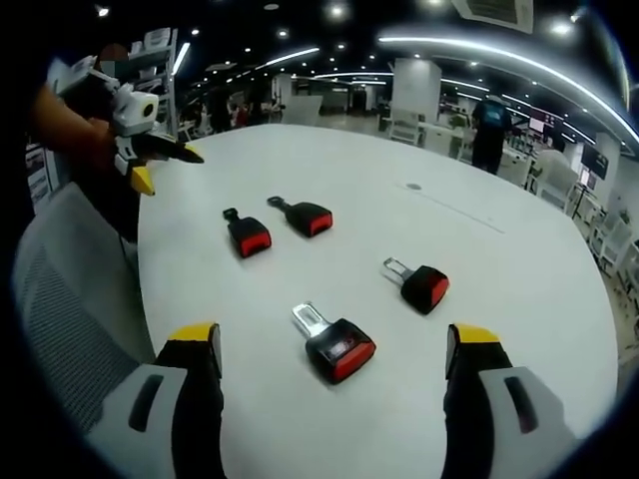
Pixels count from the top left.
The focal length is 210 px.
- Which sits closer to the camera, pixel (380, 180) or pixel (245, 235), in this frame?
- pixel (245, 235)
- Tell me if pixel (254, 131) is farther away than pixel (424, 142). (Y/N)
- N
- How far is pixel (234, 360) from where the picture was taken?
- 6.7 inches
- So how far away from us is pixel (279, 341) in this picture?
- 7.6 inches
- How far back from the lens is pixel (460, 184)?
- 25.5 inches
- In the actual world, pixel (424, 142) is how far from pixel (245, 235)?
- 119.7 inches
